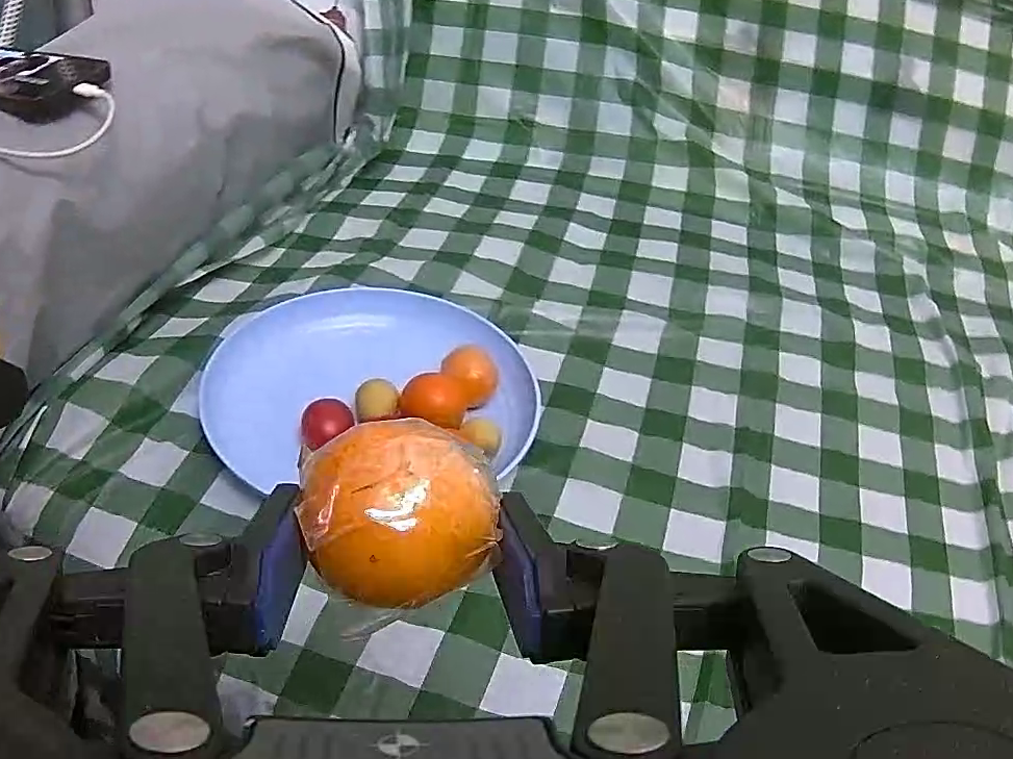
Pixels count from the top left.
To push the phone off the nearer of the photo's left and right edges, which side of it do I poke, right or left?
right
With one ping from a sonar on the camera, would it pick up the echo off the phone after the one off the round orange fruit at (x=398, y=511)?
yes
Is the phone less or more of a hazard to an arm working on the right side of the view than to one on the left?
less
